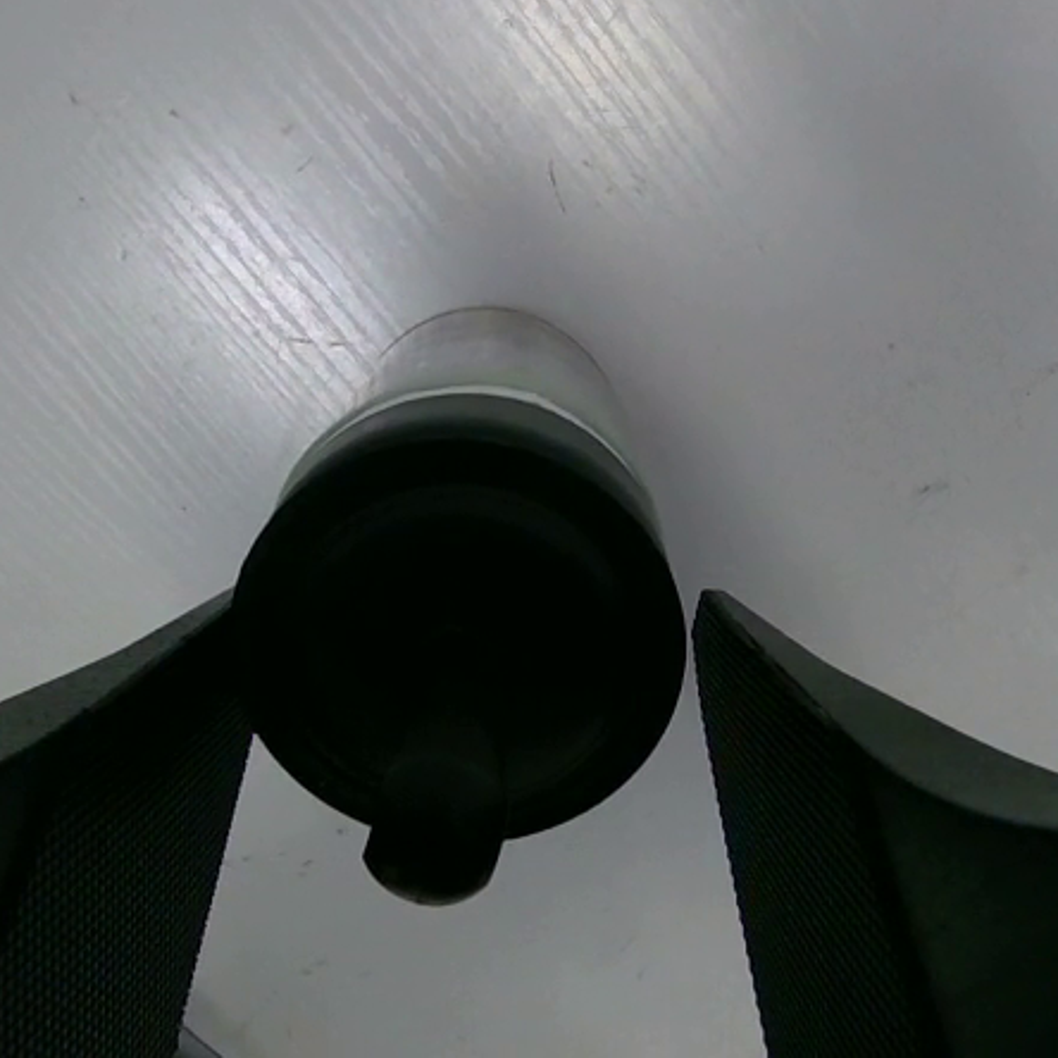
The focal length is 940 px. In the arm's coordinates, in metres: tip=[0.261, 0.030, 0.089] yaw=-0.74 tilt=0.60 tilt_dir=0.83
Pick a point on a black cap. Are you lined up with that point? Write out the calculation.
Black cap: at (461, 635)
Going straight down, the gripper lands at: (476, 602)
Gap right in the image ≈ 0.000 m
Gap up in the image ≈ 0.011 m (measured in the arm's xy plane; from this camera angle, the point appears below the landing spot)
Image right, in the arm's axes = (cos(yaw), sin(yaw)) = (cos(-0.74), sin(-0.74)) = (0.738, -0.674)
Image up, in the arm's axes = (-sin(yaw), cos(yaw)) = (0.674, 0.738)
Move = gap right · image right + gap up · image up = 0.000 · (0.738, -0.674) + 0.011 · (0.674, 0.738) = (0.007, 0.008) m
Goal = tip + move = (0.261, 0.030) + (0.007, 0.008) = (0.268, 0.038) m
Distance to move = √(0.007² + 0.008²) = 0.011 m
Lined up (within 0.02 m)? 0.011 < 0.02, so yes
